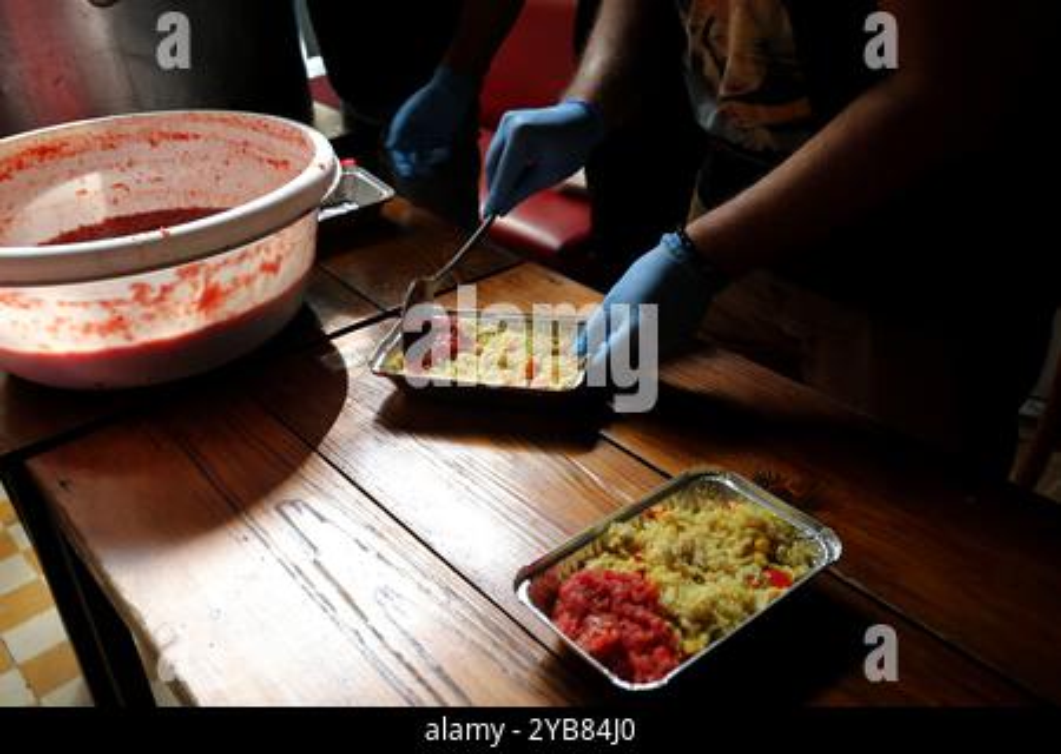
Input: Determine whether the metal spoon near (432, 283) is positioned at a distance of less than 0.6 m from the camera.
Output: No.
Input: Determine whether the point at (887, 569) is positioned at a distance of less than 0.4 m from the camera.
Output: No.
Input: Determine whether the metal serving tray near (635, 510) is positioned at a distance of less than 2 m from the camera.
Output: Yes.
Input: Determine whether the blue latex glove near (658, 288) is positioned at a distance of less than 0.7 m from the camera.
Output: No.
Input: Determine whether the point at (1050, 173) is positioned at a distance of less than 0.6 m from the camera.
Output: No.
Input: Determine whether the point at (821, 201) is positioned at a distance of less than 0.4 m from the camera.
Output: No.
